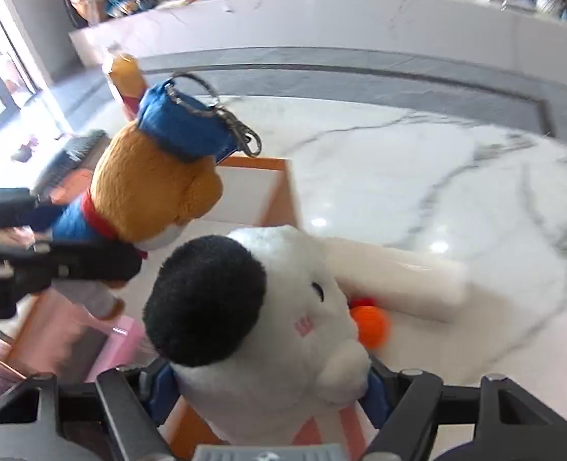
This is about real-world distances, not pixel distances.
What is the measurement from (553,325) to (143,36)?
238.9 centimetres

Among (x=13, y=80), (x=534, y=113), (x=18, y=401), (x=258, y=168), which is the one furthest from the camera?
(x=13, y=80)

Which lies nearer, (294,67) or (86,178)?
(86,178)

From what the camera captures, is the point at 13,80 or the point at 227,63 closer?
the point at 227,63

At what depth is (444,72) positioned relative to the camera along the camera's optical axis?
1.448 m

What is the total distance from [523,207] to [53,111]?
8.087 feet

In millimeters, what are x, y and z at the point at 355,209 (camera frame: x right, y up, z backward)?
(88, 26, -469)

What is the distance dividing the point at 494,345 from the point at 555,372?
0.245 feet

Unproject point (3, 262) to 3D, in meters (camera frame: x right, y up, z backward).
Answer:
(-0.107, -0.010, -0.119)

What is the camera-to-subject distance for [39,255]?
0.131 metres

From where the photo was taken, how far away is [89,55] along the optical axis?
2264 mm

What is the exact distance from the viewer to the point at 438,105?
1289 mm

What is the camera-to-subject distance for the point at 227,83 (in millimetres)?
1655

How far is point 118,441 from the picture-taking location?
58 mm

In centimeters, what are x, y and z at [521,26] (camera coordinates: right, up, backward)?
(99.4, 87.4, -122.1)

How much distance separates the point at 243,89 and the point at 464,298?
4.744ft

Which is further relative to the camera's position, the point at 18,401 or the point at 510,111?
the point at 510,111

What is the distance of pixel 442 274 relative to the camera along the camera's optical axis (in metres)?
0.354

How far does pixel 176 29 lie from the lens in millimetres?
1914

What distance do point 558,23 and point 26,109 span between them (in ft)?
10.407

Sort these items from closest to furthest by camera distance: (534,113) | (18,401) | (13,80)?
(18,401) < (534,113) < (13,80)

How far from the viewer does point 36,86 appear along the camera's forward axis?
2.347 meters

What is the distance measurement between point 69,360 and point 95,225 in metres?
0.233
